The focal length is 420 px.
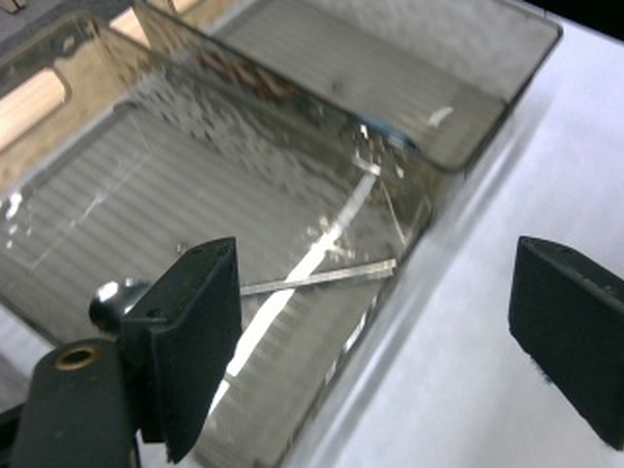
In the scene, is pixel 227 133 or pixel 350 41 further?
pixel 350 41

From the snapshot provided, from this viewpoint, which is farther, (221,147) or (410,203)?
(221,147)

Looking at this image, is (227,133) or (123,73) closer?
(227,133)

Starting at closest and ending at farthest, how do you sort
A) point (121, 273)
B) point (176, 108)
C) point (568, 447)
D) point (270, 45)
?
point (568, 447)
point (121, 273)
point (176, 108)
point (270, 45)

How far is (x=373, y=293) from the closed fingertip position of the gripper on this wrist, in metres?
0.162

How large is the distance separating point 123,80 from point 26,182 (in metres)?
0.100

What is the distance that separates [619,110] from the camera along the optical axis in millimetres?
331

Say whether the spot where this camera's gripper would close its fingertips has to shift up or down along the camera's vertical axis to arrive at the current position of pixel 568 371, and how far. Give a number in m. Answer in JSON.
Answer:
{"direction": "down", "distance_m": 0.019}

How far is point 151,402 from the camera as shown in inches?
2.70

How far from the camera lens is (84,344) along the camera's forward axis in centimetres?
7.0

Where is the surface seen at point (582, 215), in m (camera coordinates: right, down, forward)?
(0.196, -0.013, 0.292)

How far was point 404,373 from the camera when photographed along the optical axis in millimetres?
249

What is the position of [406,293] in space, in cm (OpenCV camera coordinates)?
(6.2, 3.9, 27.1)

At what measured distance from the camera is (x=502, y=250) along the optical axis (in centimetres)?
28.3

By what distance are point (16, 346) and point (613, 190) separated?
414 millimetres

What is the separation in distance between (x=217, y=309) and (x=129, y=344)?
0.020 meters

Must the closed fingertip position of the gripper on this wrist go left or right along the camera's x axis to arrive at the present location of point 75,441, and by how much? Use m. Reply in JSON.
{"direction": "left", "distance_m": 0.045}

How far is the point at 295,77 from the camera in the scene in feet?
1.162

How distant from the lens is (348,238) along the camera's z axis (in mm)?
287

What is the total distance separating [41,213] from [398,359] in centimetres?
25.8

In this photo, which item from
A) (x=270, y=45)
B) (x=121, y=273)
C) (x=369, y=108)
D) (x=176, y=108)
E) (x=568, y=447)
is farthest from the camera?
(x=270, y=45)

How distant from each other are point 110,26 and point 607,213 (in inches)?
14.26

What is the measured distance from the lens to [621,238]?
0.283 metres

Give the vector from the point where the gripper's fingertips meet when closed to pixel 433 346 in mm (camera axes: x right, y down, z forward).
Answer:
(58, 61, 143)

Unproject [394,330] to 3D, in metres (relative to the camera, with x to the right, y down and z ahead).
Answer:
(0.052, 0.060, 0.260)

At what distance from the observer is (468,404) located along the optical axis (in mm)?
240

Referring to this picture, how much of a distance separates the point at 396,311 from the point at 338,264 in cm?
4.8
